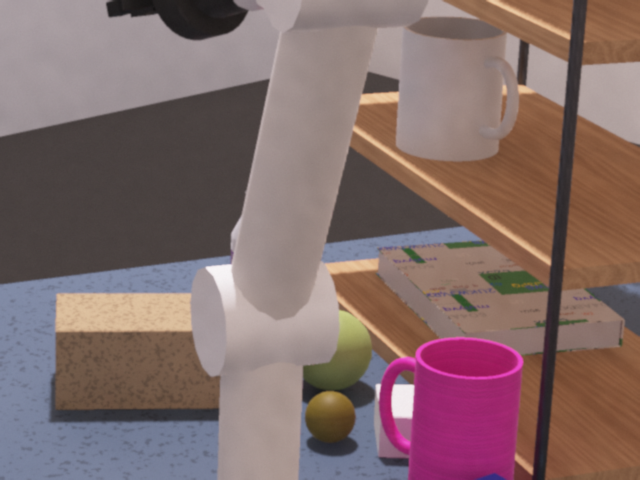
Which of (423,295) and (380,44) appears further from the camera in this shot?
(380,44)

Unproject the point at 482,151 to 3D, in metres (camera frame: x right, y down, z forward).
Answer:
(0.136, -0.074, 1.637)

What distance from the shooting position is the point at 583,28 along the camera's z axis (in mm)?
1326

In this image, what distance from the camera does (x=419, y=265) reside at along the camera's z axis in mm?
1796

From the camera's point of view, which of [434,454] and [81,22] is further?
[81,22]

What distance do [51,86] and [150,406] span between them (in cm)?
401.8

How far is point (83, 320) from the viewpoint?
1.562 meters

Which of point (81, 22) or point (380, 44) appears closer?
point (81, 22)

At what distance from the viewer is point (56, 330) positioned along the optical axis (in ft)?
5.050

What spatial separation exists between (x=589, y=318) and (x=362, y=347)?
8.62 inches

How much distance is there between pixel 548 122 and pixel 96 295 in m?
0.442

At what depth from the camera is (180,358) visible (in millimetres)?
1558

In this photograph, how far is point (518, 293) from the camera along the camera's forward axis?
5.702 feet

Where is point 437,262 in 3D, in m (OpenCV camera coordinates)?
(0.109, 0.021, 1.806)

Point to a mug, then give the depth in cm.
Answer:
(458, 409), 137.9 cm

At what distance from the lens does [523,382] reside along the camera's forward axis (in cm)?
161.4

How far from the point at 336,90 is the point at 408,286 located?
2.271ft

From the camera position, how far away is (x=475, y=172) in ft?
5.259
